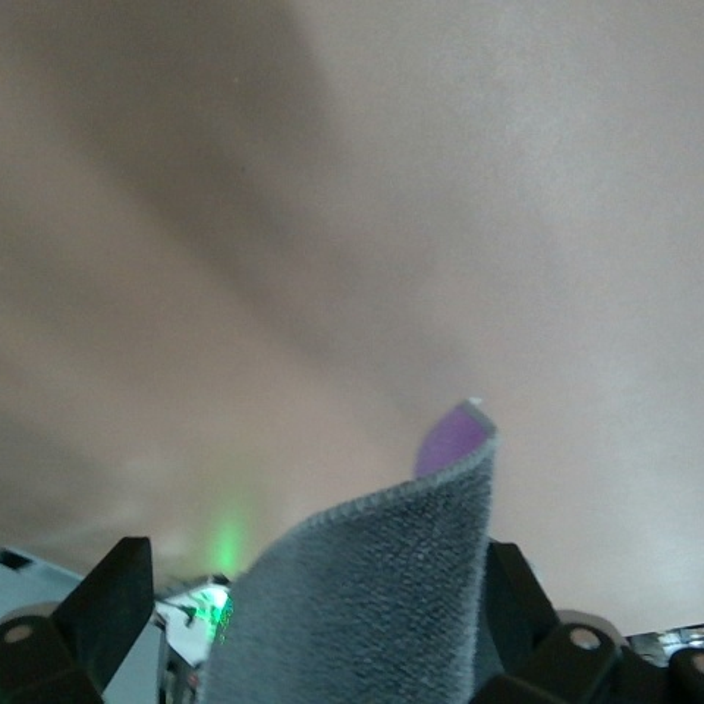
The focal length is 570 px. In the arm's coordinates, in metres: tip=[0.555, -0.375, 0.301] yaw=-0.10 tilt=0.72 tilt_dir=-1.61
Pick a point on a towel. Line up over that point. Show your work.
Towel: pixel (357, 609)
Going straight down, the gripper lands at: (313, 123)
Offset right in the picture ~ 0.010 m
Offset up in the picture ~ 0.016 m, after correcting for the viewing angle (in raw pixels, the point is below the landing spot)
Picture right, in the arm's axes = (cos(yaw), sin(yaw)) = (cos(-0.10), sin(-0.10)) = (0.995, -0.100)
Picture up, in the arm's axes = (-sin(yaw), cos(yaw)) = (0.100, 0.995)
Move = offset right * picture right + offset up * picture up = 0.010 * (0.995, -0.100) + 0.016 * (0.100, 0.995) = (0.012, 0.015) m
Goal = tip + move = (0.555, -0.375) + (0.012, 0.015) = (0.567, -0.360) m
Length of the move = sqrt(0.012**2 + 0.015**2) = 0.019 m
Lined up already (within 0.02 m)? 0.019 < 0.02, so yes
